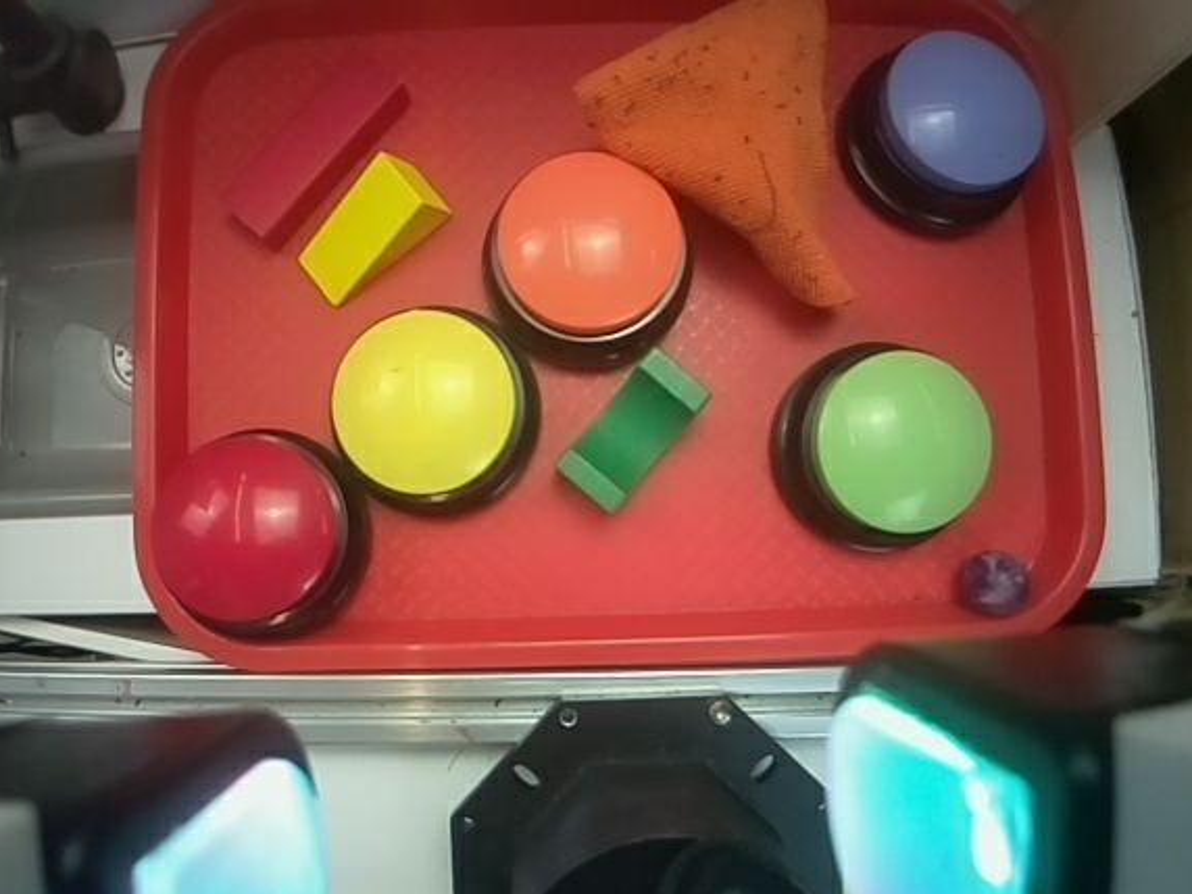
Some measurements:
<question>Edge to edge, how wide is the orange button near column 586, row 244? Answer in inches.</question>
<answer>3 inches.</answer>
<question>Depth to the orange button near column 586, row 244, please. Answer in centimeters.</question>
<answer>26 centimeters.</answer>
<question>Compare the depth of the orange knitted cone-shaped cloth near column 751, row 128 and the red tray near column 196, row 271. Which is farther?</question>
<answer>The red tray.</answer>
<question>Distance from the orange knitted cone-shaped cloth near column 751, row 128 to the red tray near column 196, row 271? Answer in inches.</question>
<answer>9 inches.</answer>
